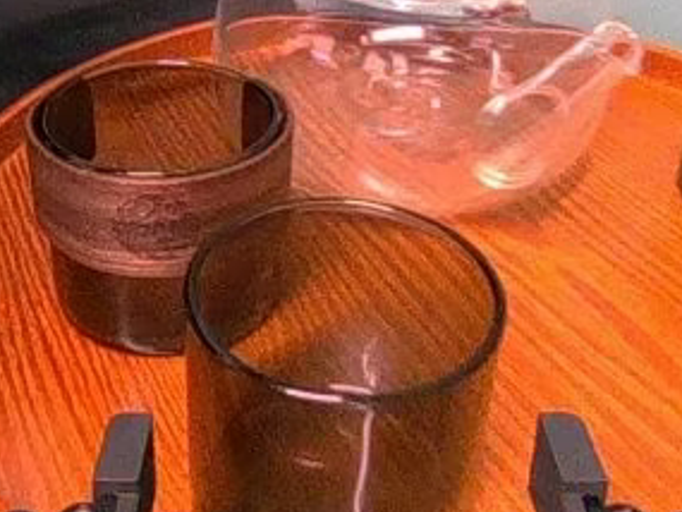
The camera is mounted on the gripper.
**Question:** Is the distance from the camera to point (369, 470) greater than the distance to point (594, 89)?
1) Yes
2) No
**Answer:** 2)

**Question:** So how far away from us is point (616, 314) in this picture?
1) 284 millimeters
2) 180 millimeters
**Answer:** 1)

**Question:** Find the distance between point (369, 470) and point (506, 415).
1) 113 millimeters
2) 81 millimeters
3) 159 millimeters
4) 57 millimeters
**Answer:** 2)

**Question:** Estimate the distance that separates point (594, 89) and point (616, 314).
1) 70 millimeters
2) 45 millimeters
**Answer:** 1)

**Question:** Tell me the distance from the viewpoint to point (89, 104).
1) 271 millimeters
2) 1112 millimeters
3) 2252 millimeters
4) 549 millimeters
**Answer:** 1)

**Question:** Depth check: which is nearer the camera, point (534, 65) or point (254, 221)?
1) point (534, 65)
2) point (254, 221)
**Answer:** 2)

